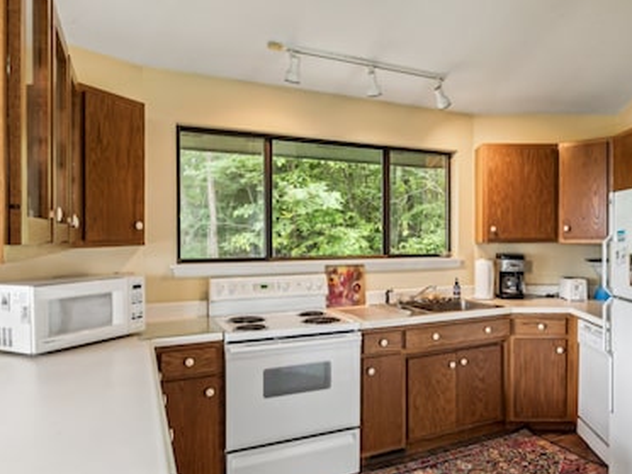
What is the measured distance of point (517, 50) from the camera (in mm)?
2811

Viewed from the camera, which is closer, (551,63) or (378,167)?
(551,63)

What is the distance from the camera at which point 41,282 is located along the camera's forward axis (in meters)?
2.27

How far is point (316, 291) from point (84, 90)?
67.2 inches

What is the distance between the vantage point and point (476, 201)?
3706 mm

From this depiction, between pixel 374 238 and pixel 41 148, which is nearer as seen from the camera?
pixel 41 148

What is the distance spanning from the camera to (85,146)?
2463 millimetres

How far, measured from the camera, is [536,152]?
3.48 meters

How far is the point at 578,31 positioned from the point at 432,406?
97.8 inches

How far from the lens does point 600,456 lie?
2559 mm

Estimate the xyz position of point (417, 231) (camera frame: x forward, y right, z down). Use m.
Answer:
(3.72, 0.83, -0.04)

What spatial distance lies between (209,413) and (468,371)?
1.63 metres

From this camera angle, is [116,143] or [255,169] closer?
[116,143]

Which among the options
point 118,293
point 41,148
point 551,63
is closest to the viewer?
point 41,148

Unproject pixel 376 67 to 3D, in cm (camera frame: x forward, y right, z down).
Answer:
(299, 40, -107)

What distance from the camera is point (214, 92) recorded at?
3.19 meters

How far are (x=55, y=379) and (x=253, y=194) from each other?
70.2 inches

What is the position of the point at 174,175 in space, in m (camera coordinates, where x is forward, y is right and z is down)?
(3.11, -0.83, -0.37)

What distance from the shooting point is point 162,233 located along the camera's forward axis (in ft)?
10.1

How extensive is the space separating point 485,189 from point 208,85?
2097mm

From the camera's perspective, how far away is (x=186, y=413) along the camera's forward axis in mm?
2496

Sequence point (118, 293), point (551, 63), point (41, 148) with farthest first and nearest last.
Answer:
point (551, 63) → point (118, 293) → point (41, 148)

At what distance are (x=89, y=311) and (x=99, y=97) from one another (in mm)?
1015
